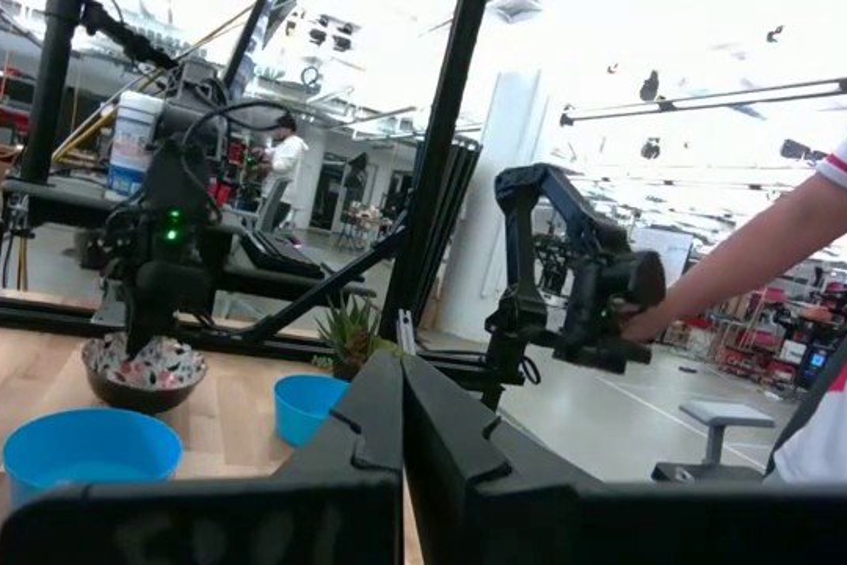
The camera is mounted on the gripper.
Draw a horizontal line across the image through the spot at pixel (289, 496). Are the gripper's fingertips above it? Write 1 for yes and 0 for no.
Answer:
1
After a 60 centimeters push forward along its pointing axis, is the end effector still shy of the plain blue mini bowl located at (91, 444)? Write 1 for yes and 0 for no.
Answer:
0
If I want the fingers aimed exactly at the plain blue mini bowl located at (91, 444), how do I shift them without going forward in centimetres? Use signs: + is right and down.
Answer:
-22.9, 20.5
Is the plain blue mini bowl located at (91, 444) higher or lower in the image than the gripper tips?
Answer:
lower
